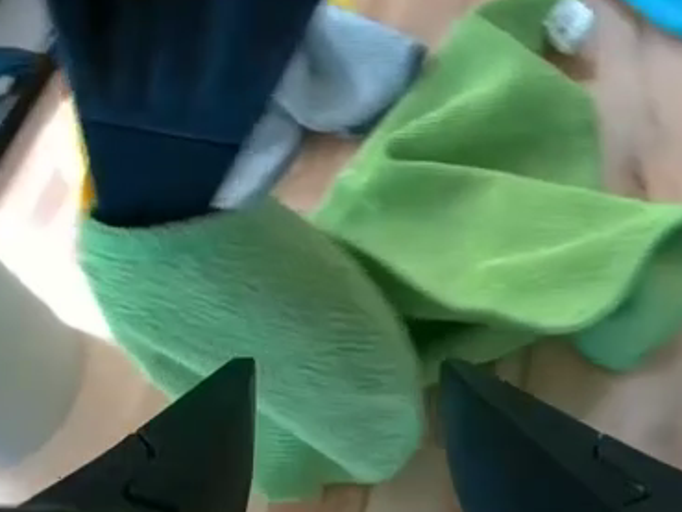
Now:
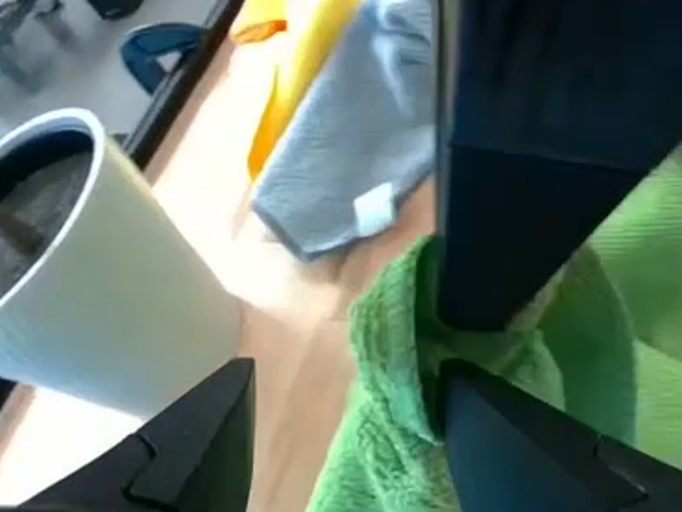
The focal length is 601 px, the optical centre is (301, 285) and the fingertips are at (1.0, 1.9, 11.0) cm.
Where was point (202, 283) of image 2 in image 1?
[35, 320]
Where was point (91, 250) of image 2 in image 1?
out of view
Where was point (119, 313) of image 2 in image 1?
out of view
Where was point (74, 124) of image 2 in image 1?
out of view
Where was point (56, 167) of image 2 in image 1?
out of view
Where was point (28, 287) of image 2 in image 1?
out of view
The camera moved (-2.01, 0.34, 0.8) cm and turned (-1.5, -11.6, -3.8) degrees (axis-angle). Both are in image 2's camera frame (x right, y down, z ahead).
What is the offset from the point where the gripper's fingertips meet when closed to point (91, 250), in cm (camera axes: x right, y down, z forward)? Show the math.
In image 1: out of view, so can't triangulate
Estimated depth: about 24.6 cm
Right of the camera = (x - centre x) * depth / focal length = (91 - 301) * 24.6 / 601 = -8.6 cm
Down from the camera = (y - centre y) * depth / focal length = (250 - 285) * 24.6 / 601 = -1.4 cm
Offset = (right, down, depth) - fingertips = (-8.6, -1.4, 24.6) - (1.0, 1.9, 11.0) = (-9.6, -3.3, 13.6) cm
If I closed now, would that point be between the fingertips? no
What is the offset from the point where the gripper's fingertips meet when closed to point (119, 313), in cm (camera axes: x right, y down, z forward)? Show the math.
In image 1: out of view, so can't triangulate
Estimated depth: about 26.9 cm
Right of the camera = (x - centre x) * depth / focal length = (119 - 301) * 26.9 / 601 = -8.1 cm
Down from the camera = (y - centre y) * depth / focal length = (313 - 285) * 26.9 / 601 = 1.3 cm
Offset = (right, down, depth) - fingertips = (-8.1, 1.3, 26.9) - (1.0, 1.9, 11.0) = (-9.1, -0.6, 15.9) cm
If I closed now, would that point be between the fingertips? no
